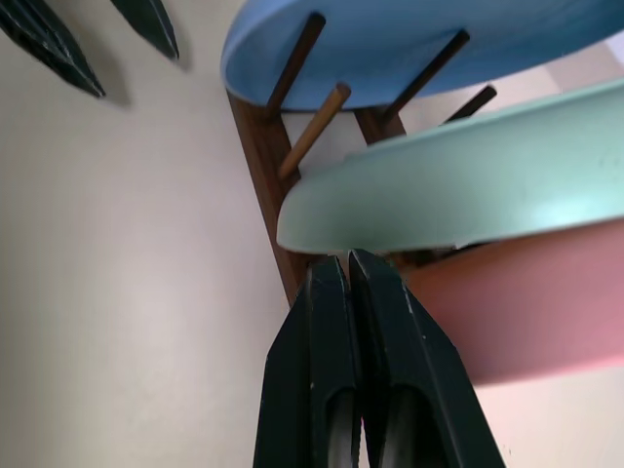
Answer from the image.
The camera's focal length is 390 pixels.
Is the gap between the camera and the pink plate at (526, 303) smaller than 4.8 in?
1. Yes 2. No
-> 1
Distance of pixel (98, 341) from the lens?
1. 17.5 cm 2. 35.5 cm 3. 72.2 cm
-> 1
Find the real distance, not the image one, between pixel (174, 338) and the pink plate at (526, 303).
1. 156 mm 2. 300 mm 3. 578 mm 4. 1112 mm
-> 1
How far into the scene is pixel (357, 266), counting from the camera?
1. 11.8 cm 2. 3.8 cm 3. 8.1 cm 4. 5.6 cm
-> 3
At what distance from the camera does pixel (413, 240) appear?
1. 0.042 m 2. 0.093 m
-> 2
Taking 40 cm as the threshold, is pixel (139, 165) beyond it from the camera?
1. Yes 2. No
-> 2
